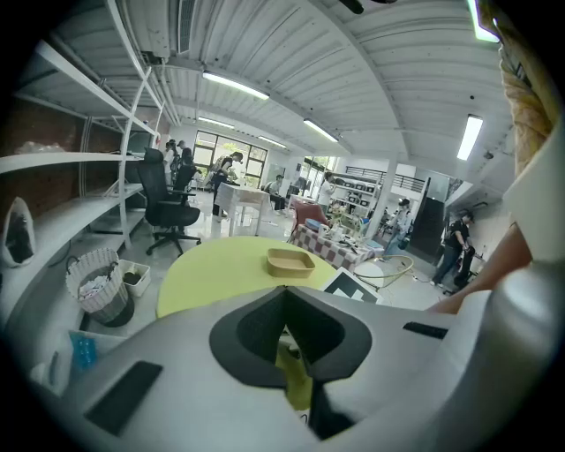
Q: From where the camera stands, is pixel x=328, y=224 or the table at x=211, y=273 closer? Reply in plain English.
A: The table at x=211, y=273, I think.
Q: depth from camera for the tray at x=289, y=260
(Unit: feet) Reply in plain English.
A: It's 1.7 feet away.
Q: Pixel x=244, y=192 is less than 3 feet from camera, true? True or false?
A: False
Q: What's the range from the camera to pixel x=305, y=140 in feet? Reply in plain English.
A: Its depth is about 15.5 feet.
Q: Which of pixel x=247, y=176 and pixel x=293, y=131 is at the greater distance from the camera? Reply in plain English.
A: Looks like pixel x=247, y=176.
